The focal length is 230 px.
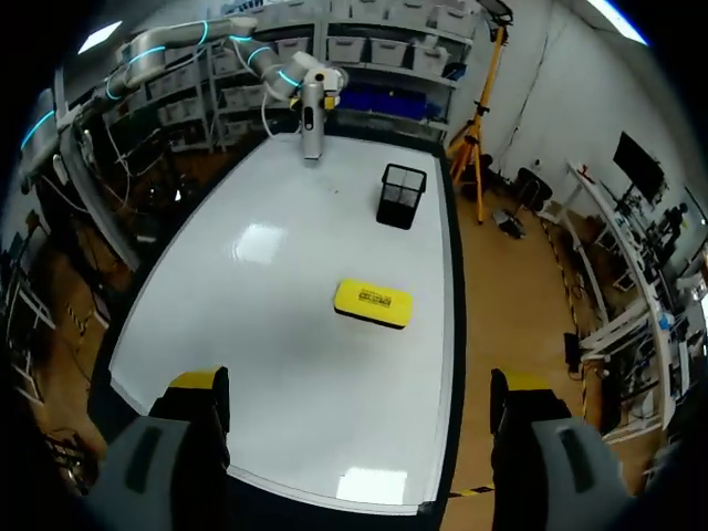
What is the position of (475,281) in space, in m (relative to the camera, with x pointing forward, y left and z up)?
(1.393, -0.752, -0.070)

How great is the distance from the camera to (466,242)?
1593 mm

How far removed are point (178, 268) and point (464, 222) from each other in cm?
185.6

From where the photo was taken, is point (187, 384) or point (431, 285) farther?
point (431, 285)

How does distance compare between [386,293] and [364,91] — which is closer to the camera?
[386,293]

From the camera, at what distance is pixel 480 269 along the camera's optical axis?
145.4 centimetres

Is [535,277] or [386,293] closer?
[386,293]

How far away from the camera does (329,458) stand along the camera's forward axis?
219 millimetres

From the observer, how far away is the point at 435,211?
1.644 feet

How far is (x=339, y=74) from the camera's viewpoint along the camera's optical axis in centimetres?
42.0

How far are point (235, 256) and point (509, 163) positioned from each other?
293.8cm

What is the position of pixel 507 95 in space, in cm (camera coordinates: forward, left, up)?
(151.9, -151.8, 180.5)

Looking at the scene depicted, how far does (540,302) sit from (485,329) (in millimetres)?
606

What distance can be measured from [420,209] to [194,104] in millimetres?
2955

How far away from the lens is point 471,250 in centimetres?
155.2

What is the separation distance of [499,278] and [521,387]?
161.9cm

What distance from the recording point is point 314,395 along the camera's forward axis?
0.884 feet

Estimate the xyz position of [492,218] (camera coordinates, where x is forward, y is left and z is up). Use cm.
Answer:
(180.5, -118.6, 46.7)

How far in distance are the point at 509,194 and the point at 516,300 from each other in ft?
4.827

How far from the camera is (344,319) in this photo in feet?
1.108

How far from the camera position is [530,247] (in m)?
1.647

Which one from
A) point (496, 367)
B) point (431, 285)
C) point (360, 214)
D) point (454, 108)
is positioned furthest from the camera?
point (454, 108)

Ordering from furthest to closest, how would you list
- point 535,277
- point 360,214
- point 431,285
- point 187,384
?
point 535,277
point 360,214
point 431,285
point 187,384
